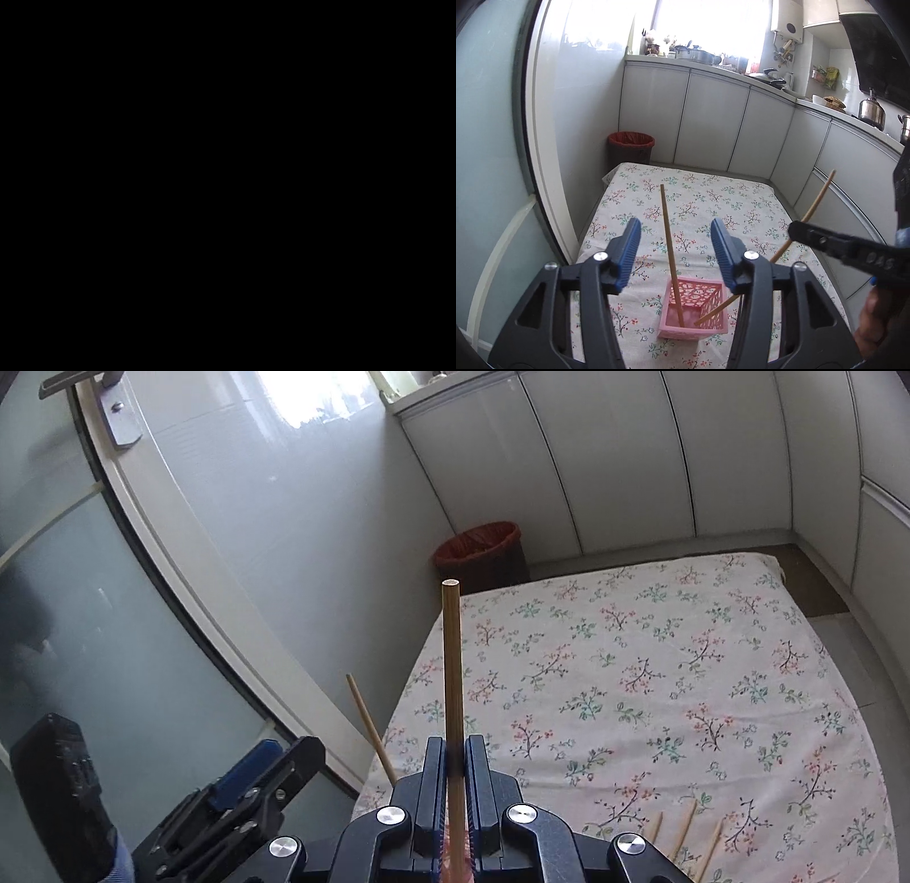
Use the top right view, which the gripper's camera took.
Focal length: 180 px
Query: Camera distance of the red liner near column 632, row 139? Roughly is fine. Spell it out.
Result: one hundred two centimetres
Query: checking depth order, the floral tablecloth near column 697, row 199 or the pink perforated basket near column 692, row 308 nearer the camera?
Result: the pink perforated basket
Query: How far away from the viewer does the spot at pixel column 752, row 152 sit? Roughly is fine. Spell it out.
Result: one hundred seventeen centimetres
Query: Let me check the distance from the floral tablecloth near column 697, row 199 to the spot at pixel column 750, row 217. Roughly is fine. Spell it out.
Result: seventeen centimetres
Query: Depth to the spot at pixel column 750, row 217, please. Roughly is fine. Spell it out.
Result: forty-seven centimetres
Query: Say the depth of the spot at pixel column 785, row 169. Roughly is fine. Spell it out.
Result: one hundred eight centimetres
